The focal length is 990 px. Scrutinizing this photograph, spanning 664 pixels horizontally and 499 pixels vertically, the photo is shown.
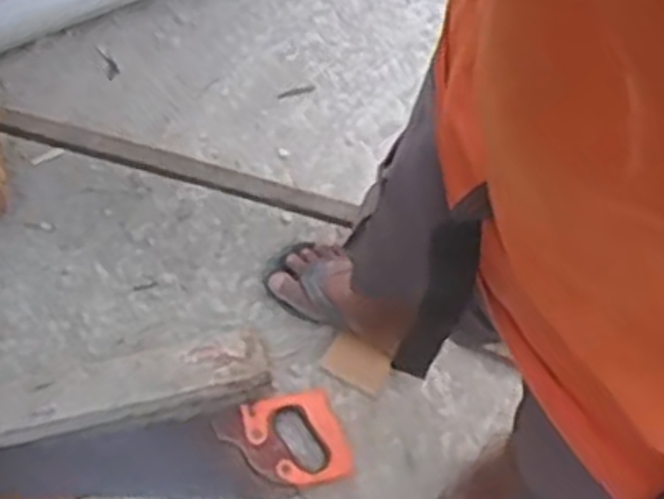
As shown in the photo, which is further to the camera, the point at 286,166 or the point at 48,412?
the point at 286,166

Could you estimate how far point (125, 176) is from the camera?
4.197 ft

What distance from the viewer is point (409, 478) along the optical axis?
1.188 metres

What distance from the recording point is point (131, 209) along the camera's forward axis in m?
1.282

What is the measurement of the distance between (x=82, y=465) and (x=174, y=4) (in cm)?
63.6

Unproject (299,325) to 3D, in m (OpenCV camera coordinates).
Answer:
(-0.041, 0.095, 1.237)

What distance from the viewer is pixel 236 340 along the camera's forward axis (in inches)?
45.68

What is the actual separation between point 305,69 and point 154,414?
52.0 centimetres

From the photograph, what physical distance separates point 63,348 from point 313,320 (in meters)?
0.312

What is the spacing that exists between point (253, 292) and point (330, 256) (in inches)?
4.36

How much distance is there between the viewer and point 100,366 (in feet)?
3.886

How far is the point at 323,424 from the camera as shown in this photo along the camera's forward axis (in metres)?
1.187

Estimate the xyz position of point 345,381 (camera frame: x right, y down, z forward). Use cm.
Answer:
(1.6, 16.0, 120.4)

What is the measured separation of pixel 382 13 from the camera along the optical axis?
1.401 metres

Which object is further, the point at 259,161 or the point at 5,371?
the point at 259,161

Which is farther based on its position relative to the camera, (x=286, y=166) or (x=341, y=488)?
(x=286, y=166)

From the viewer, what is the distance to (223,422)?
3.858ft

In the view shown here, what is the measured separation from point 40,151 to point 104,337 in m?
0.278

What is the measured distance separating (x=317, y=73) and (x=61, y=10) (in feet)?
1.184

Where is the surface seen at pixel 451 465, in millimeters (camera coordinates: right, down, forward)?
(143, 259, 1196)

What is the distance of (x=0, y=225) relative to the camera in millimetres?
1273
